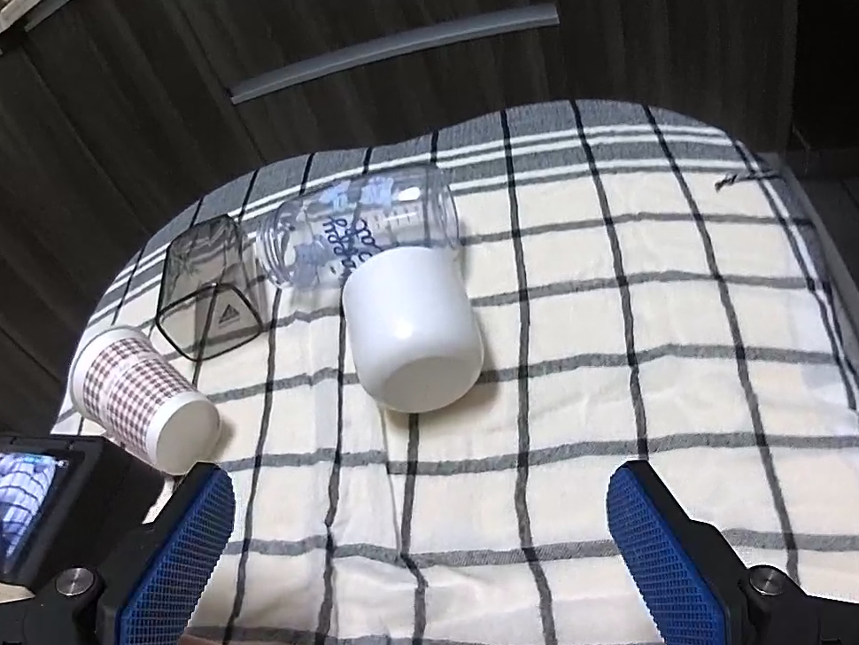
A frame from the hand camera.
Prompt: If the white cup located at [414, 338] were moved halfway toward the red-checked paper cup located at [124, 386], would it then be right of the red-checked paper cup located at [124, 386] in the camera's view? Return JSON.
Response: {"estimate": "yes"}

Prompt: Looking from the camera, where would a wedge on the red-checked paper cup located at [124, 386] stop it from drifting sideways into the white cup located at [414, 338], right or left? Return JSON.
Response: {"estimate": "right"}

